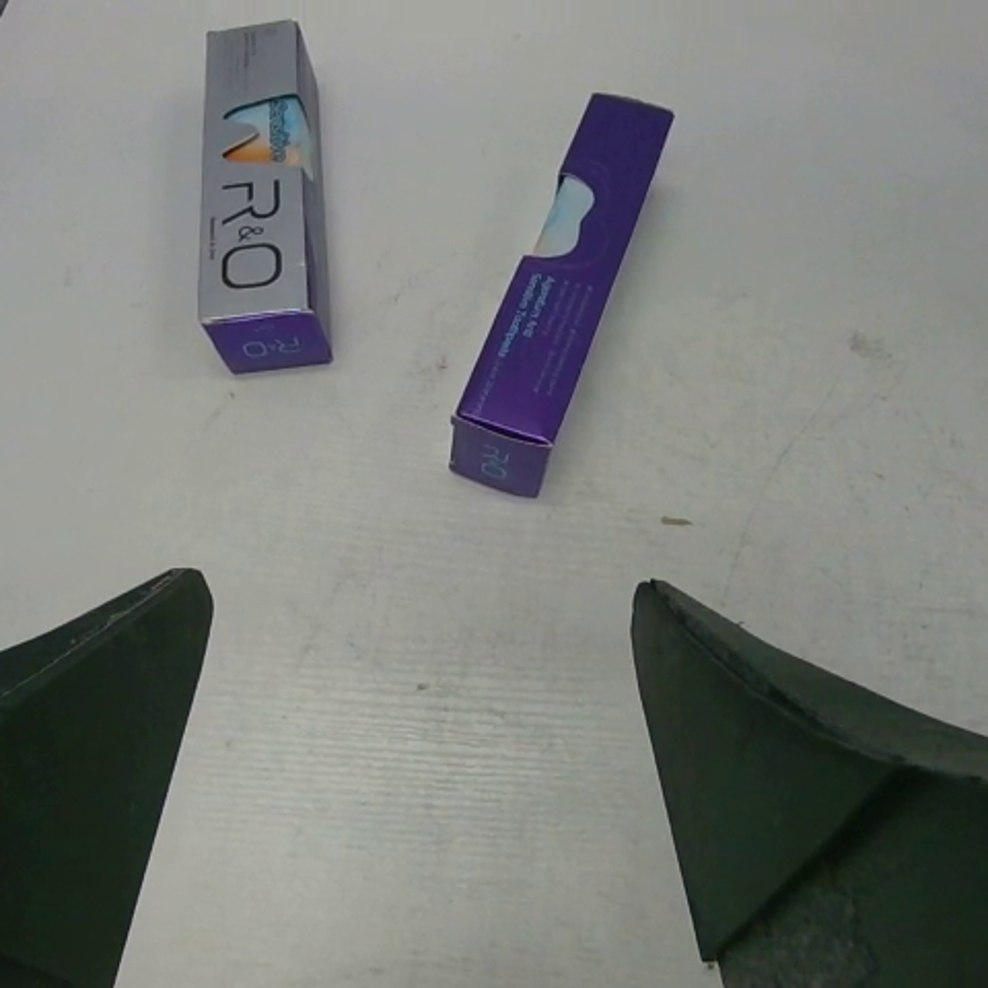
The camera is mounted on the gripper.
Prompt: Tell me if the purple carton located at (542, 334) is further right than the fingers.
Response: Yep.

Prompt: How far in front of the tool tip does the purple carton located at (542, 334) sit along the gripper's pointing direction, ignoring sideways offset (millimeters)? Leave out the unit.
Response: 170

